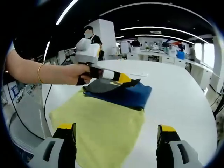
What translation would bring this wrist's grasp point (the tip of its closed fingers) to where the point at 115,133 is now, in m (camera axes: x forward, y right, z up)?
(0.046, -0.011, -0.059)

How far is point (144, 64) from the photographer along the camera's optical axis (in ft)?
2.459

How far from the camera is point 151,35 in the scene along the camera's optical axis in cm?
435.3

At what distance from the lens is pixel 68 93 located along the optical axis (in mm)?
397

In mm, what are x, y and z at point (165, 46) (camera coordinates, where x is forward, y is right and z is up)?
(4024, 3809, 3344)

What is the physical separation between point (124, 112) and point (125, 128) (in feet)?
0.192

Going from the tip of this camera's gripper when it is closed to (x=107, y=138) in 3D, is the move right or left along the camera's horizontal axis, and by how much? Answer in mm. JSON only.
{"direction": "left", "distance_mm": 31}

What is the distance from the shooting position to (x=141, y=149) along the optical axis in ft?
0.405

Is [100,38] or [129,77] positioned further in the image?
[100,38]

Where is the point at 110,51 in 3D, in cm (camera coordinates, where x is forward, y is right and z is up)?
(279.7, -20.7, 159.2)

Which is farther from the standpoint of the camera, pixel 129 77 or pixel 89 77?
pixel 129 77

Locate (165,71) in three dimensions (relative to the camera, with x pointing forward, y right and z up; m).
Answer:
(0.521, 0.429, 0.157)

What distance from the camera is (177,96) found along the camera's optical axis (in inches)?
9.71

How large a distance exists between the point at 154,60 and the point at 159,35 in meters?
2.759

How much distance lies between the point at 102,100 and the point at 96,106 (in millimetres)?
38

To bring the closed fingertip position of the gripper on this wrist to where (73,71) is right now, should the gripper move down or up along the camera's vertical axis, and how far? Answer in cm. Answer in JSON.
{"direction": "up", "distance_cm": 10.7}

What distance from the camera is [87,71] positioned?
0.185 m

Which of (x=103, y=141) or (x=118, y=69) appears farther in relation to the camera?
(x=118, y=69)

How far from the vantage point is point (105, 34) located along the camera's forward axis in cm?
237.2

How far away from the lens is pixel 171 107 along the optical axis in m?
0.209

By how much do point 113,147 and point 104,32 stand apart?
332.7cm

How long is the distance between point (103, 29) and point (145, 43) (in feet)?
13.767

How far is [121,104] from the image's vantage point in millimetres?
266

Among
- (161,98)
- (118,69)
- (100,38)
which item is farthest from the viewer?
(100,38)

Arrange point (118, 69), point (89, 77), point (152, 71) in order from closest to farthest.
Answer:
1. point (89, 77)
2. point (152, 71)
3. point (118, 69)

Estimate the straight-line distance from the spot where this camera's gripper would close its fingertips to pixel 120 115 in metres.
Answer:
0.101

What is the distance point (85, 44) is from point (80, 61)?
0.052 m
